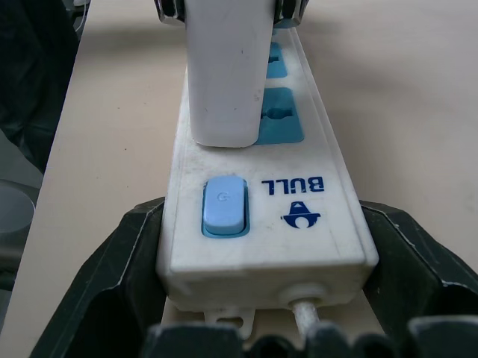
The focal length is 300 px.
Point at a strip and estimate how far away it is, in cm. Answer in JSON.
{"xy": [254, 224], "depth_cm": 7.9}
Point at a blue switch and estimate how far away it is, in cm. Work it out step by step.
Pixel: (223, 204)
Edge pixels: (202, 206), (247, 206)
Apparent size = 247 − 202 = 45 px
Physical size ≈ 1.2 cm
Distance from the camera = focal length × physical size / apparent size = 300 × 1.2 / 45 = 8.0 cm
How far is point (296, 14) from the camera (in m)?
0.07
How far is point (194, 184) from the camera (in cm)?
8.8
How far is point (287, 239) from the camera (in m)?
0.07
